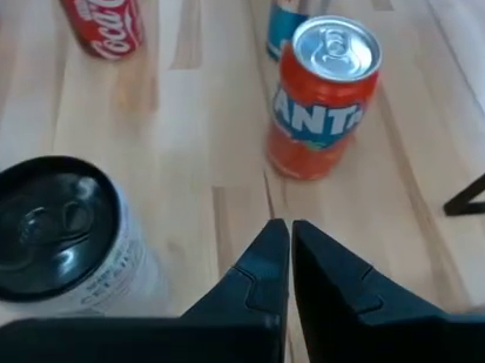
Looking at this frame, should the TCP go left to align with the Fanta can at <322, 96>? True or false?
False
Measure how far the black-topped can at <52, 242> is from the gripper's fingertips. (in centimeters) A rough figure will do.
9 cm
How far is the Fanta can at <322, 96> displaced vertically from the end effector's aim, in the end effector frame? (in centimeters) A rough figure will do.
2 cm up
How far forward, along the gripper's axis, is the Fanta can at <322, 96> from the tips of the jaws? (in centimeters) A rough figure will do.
13 cm
